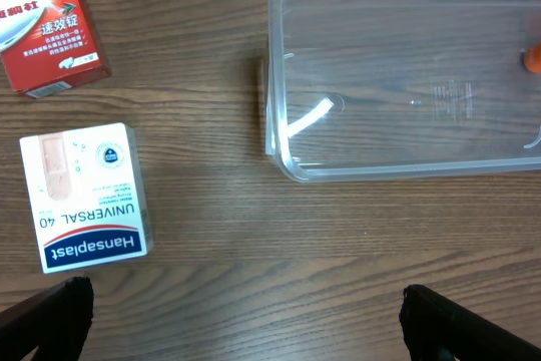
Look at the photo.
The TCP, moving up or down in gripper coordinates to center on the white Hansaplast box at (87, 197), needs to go 50 millimetres down.
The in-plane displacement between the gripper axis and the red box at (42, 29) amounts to 159 millimetres to the left and 68 millimetres up.
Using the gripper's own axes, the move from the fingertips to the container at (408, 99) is 159 millimetres to the right, 5 millimetres up and 249 millimetres forward.
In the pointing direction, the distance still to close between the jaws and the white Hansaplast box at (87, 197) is 151 millimetres.
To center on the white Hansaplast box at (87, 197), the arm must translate left.
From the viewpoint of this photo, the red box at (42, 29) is 253 millimetres away.
